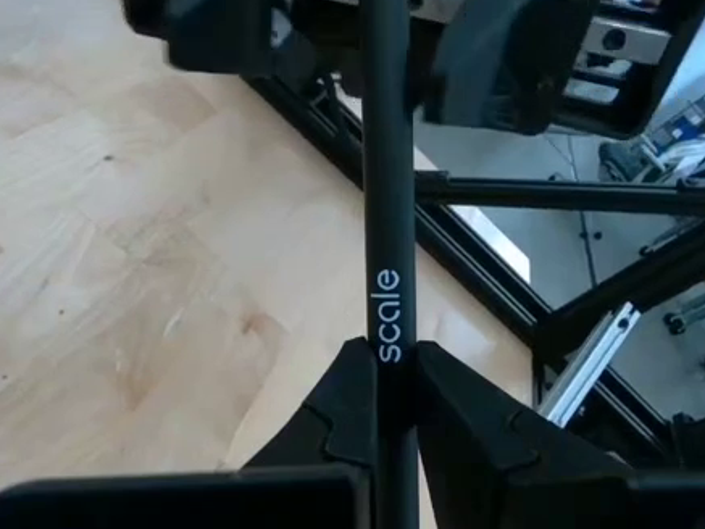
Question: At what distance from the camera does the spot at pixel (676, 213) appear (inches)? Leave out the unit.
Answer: 17.1

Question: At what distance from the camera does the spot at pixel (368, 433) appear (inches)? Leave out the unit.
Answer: 2.6

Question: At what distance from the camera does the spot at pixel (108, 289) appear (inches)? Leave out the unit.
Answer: 10.3

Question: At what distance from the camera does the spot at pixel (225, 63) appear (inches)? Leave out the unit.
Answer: 5.4

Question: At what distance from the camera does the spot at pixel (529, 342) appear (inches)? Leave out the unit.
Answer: 21.1

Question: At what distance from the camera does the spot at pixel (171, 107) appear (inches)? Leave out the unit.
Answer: 14.9

